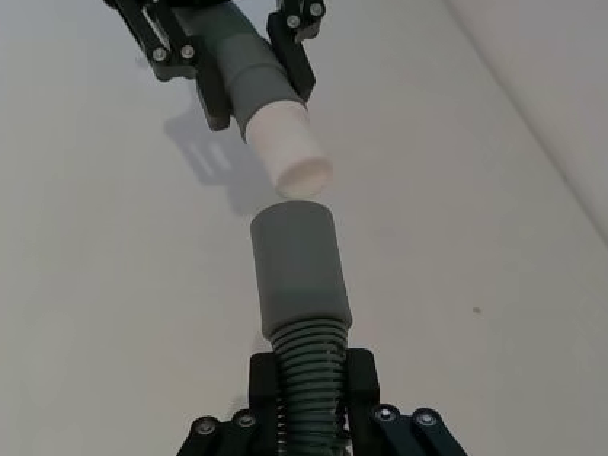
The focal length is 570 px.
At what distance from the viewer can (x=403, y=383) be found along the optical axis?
0.316 m

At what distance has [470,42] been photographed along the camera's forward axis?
1.821 ft

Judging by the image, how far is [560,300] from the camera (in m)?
0.399

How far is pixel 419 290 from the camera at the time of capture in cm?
36.0

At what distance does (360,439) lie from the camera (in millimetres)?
145

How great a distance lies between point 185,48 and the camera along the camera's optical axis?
0.209 metres

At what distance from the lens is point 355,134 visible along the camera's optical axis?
427 millimetres

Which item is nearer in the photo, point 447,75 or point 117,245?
point 117,245

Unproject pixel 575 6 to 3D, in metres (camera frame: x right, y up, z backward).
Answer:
(0.220, 0.180, -0.474)

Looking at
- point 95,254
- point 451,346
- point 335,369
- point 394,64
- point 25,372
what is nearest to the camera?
point 335,369

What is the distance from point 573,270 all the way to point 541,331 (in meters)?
0.072

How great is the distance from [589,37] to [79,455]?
46.9 cm

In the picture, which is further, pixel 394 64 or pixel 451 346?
pixel 394 64

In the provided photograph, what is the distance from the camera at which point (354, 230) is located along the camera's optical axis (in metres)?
0.370

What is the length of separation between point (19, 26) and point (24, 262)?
18.0cm

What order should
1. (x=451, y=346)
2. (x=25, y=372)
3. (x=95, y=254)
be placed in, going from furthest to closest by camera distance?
(x=451, y=346) > (x=95, y=254) > (x=25, y=372)

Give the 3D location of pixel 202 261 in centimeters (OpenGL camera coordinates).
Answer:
(-5.6, -1.9, -31.3)

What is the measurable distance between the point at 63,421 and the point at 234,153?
189 mm

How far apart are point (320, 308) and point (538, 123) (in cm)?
42.7

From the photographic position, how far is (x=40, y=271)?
27.7 cm

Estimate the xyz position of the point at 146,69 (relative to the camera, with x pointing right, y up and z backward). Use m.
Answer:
(-0.105, 0.105, -0.380)

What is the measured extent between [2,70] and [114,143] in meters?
0.084
